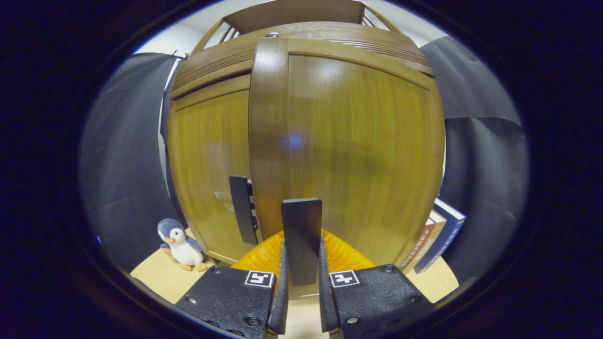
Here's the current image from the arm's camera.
What's the camera's distance to pixel column 404, row 264 in inches?
=> 10.8
What's the camera's distance to pixel column 409, row 112 in inches?
=> 5.4
What's the camera's distance to pixel column 286, row 147 in inches?
=> 5.4
What's the camera's distance to pixel column 394, row 147 in inches?
=> 5.9
What's the camera's distance to pixel column 329, row 64 in inches?
=> 4.7
